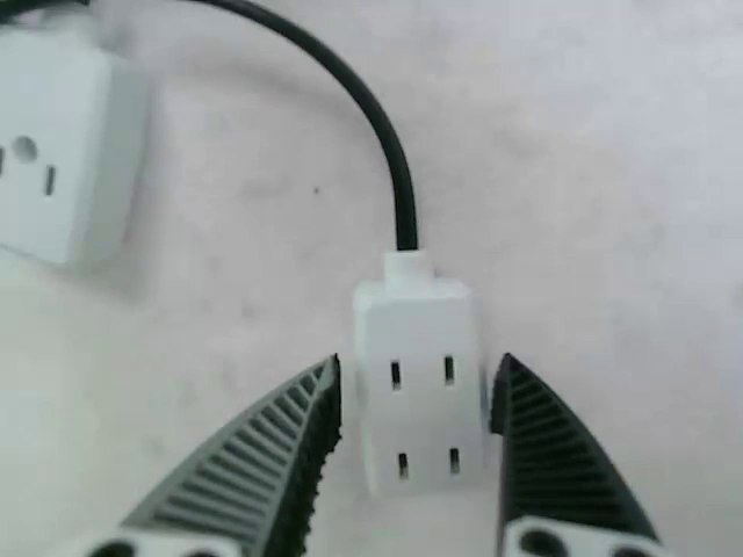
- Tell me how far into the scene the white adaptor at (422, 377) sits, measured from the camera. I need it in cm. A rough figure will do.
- Estimated at 12 centimeters.
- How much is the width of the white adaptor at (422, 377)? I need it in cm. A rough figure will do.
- I'd put it at 3 centimeters.
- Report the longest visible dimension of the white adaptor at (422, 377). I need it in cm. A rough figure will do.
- That's around 6 centimeters.
